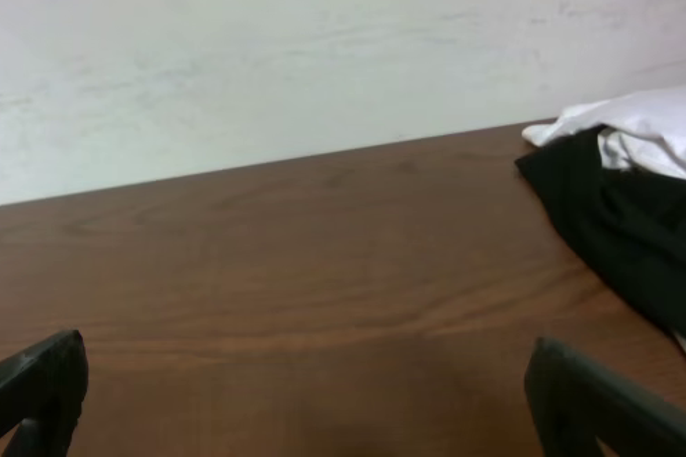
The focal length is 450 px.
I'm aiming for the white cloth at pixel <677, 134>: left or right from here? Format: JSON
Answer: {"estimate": "right"}
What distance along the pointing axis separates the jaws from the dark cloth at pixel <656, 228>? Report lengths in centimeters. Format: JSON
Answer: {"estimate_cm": 19.8}
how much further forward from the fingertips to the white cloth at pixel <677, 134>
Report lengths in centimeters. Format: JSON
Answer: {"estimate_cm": 26.0}
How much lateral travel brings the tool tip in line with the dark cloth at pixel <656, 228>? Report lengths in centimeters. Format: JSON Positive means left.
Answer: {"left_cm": -23.7}
